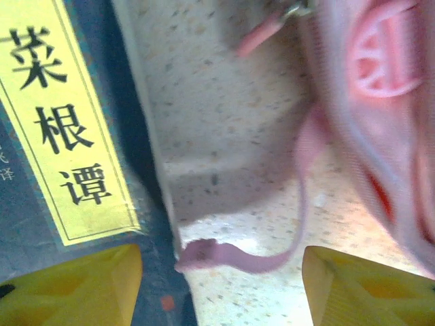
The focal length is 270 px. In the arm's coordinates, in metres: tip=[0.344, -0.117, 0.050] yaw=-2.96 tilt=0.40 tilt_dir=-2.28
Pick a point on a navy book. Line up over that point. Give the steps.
Navy book: at (20, 203)
Where the gripper would land: (209, 239)
Offset right in the picture ≈ -0.068 m
Offset up in the picture ≈ 0.020 m
Picture right, in the arm's axes = (cos(yaw), sin(yaw)) = (cos(-2.96), sin(-2.96)) = (-0.984, -0.181)
Picture up, in the arm's axes = (-sin(yaw), cos(yaw)) = (0.181, -0.984)
Move = offset right × picture right + offset up × picture up = -0.068 × (-0.984, -0.181) + 0.020 × (0.181, -0.984) = (0.071, -0.007) m
New position = tip + move = (0.344, -0.117) + (0.071, -0.007) = (0.415, -0.124) m
Distance to move = √(0.071² + (-0.007)²) = 0.071 m
Lined up before the move (within 0.02 m)? 0.071 ≥ 0.02, so no
